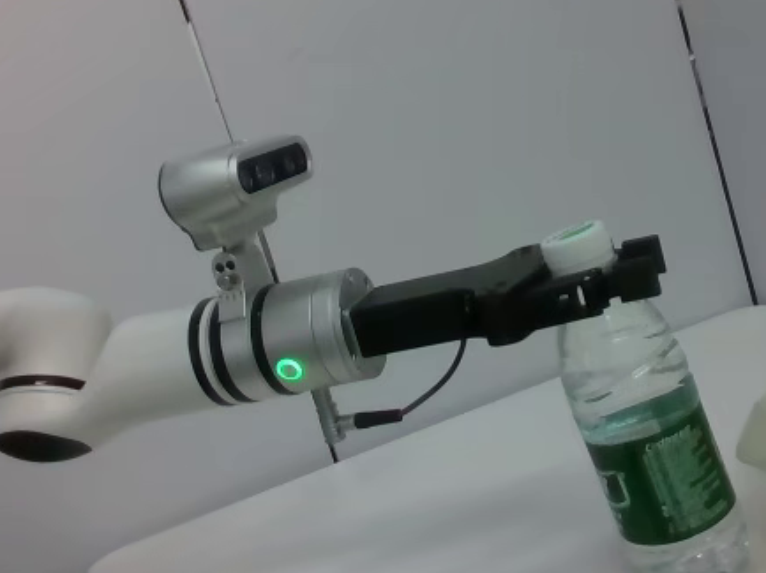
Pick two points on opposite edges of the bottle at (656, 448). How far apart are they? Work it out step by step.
True size ~ 5.6 cm
Edge pixels: (597, 470), (708, 429)
Apparent size = sqrt((708 - 597)**2 + (470 - 429)**2) = 118 px
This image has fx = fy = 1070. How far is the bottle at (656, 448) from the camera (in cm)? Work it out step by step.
Distance from the camera = focal length * true size / apparent size = 1070 * 5.6 / 118 = 50.8 cm
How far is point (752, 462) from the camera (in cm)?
51.1
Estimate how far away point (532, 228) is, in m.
0.908
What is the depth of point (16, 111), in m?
0.779
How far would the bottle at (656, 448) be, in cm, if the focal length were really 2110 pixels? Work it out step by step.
Distance from the camera = focal length * true size / apparent size = 2110 * 5.6 / 118 = 100.1 cm
